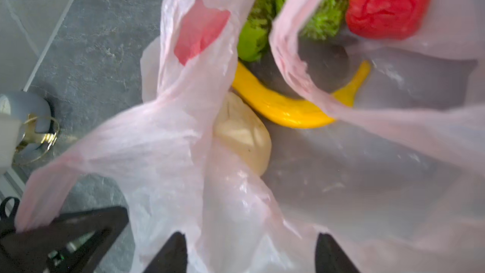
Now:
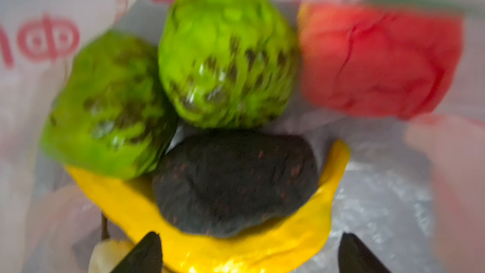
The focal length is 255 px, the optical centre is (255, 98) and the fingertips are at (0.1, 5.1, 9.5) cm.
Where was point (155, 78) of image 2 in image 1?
[272, 3]
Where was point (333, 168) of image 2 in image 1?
[360, 72]
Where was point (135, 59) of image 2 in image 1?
out of view
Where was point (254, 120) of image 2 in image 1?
[318, 35]
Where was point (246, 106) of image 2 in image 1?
[314, 23]
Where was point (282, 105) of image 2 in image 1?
[335, 29]
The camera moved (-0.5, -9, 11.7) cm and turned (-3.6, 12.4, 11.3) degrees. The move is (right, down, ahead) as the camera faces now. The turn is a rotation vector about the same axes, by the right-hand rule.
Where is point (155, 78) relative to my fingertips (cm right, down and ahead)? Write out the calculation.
Match in image 1: (272, 3)
Lens distortion: small, but non-square pixels can throw off triangulation
Depth ≈ 12.2 cm
Right of the camera = (x − centre x) × depth ÷ focal length = (155 − 255) × 12.2 ÷ 255 = -4.8 cm
Down from the camera = (y − centre y) × depth ÷ focal length = (78 − 98) × 12.2 ÷ 255 = -1.0 cm
From the fingertips = (right, down, depth) − fingertips = (-4.8, -1.0, 12.2) − (0.1, 5.1, 9.5) = (-4.9, -6.1, 2.7) cm
If I closed now, would that point be between the fingertips? no
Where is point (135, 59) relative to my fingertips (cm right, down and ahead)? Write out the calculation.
Match in image 1: out of view, so can't triangulate
Depth ≈ 12.0 cm
Right of the camera = (x − centre x) × depth ÷ focal length = (135 − 255) × 12.0 ÷ 255 = -5.6 cm
Down from the camera = (y − centre y) × depth ÷ focal length = (59 − 98) × 12.0 ÷ 255 = -1.8 cm
From the fingertips = (right, down, depth) − fingertips = (-5.6, -1.8, 12.0) − (0.1, 5.1, 9.5) = (-5.7, -6.9, 2.5) cm
If I closed now, would that point be between the fingertips? no
